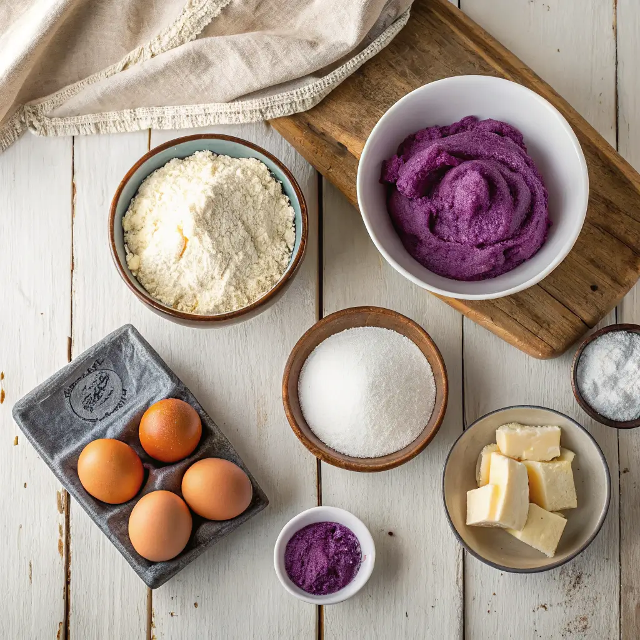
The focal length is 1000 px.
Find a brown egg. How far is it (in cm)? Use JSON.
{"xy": [160, 525], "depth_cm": 70.3}
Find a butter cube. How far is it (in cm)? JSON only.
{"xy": [510, 490], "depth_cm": 70.9}
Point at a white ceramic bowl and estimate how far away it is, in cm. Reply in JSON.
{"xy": [539, 147], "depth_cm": 70.9}
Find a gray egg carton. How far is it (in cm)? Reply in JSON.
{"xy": [117, 415], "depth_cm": 75.7}
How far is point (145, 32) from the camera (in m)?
0.77
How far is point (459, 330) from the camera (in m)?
0.78
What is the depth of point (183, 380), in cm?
77.6
